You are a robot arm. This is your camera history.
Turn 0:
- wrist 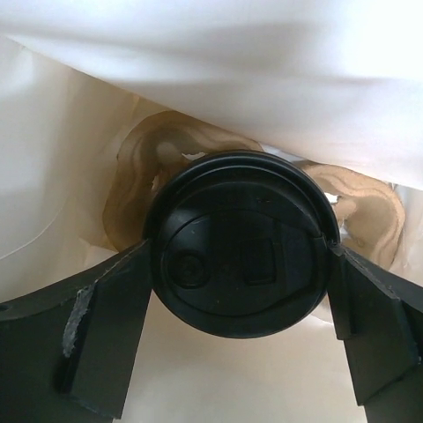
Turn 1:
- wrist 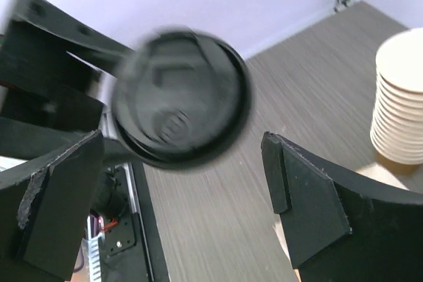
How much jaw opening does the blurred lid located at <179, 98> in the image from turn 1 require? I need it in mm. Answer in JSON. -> {"result_mm": 81}
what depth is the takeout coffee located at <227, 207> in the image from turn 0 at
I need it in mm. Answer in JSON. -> {"result_mm": 134}
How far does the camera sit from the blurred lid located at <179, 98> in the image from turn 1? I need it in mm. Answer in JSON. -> {"result_mm": 162}
